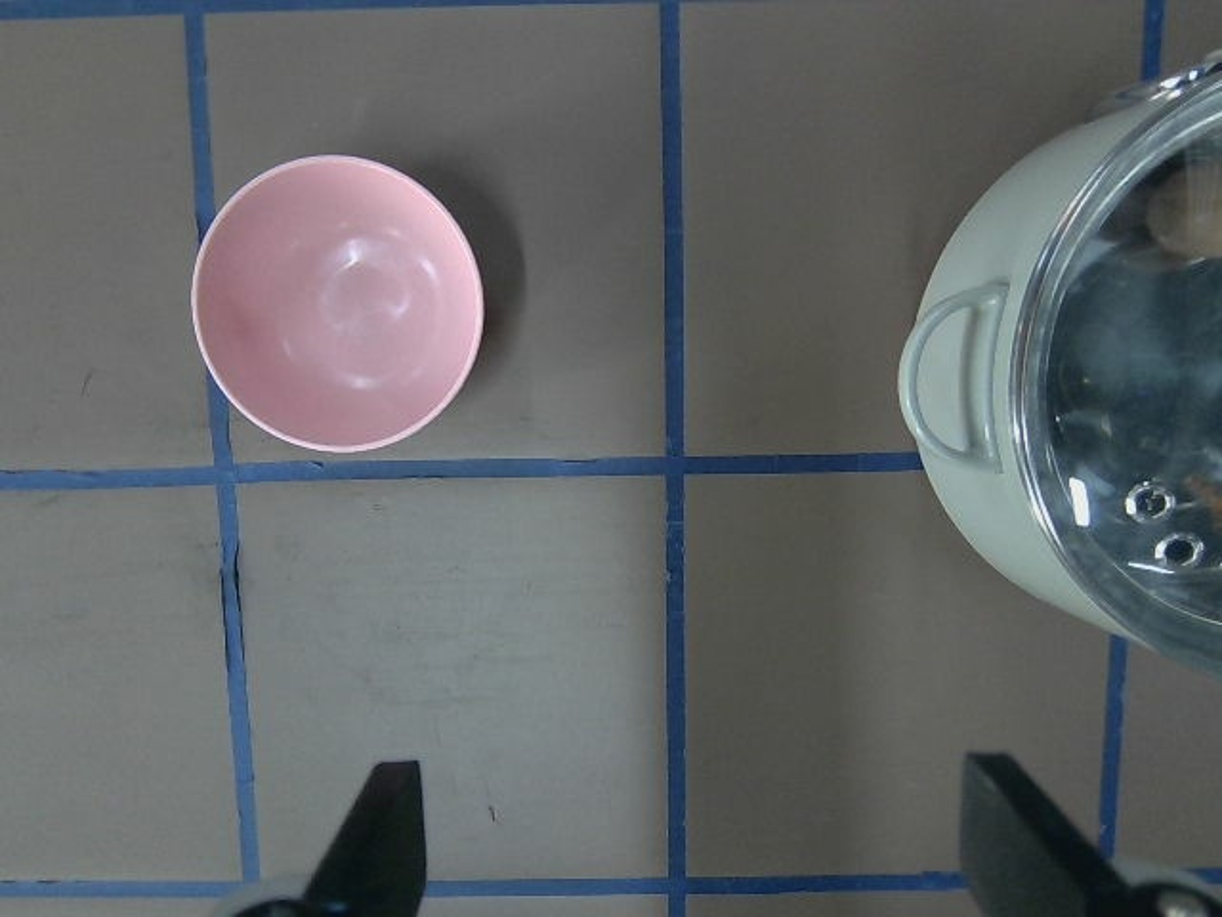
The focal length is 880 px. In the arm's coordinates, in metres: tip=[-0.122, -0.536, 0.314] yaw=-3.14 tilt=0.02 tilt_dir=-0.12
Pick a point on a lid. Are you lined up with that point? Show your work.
Lid: pixel (1117, 348)
Going straight down, the gripper lands at: (649, 508)
Gap right in the picture: about 0.221 m
Gap up in the picture: about 0.083 m
Picture right, in the arm's axes = (cos(yaw), sin(yaw)) = (cos(-3.14), sin(-3.14)) = (-1.000, -0.002)
Picture up, in the arm's axes = (-sin(yaw), cos(yaw)) = (0.002, -1.000)
Move = gap right * picture right + gap up * picture up = 0.221 * (-1.000, -0.002) + 0.083 * (0.002, -1.000) = (-0.221, -0.083) m
Target = tip + move = (-0.122, -0.536) + (-0.221, -0.083) = (-0.343, -0.619) m
Length of the move = sqrt((-0.221)^2 + (-0.083)^2) = 0.236 m
Lined up (within 0.02 m)? 0.236 >= 0.02, so no
